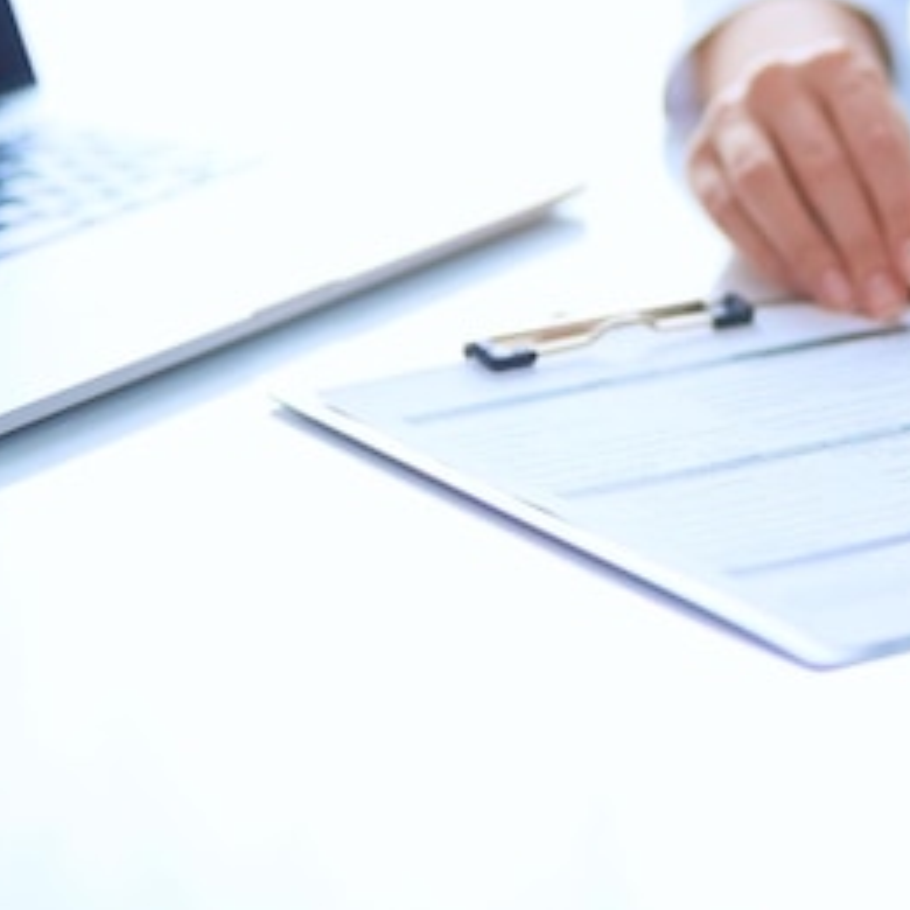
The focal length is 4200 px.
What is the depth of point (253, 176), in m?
1.564
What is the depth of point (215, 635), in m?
1.192
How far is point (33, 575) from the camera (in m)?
1.240
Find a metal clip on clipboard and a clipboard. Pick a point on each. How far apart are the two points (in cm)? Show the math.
Metal clip on clipboard: at (603, 323), depth ~ 139.3 cm
Clipboard: at (852, 467), depth ~ 126.7 cm
Offset in the image plane ~ 9.0 cm
Depth offset = 139.3 - 126.7 = 12.6 cm
Straight-line distance = sqrt(offset in the image plane**2 + depth offset**2) = sqrt(9.0**2 + 12.6**2) = 15.5 cm
